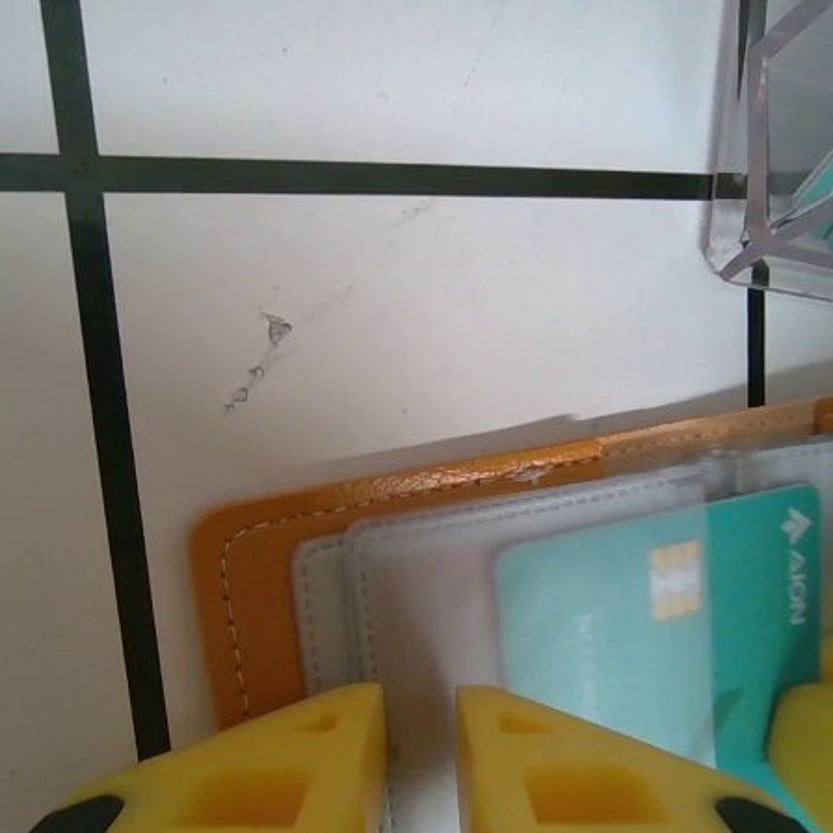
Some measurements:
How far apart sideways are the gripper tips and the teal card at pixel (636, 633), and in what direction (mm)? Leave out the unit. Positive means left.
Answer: -31
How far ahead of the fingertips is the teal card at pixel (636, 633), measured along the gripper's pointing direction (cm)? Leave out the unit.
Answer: 1.3
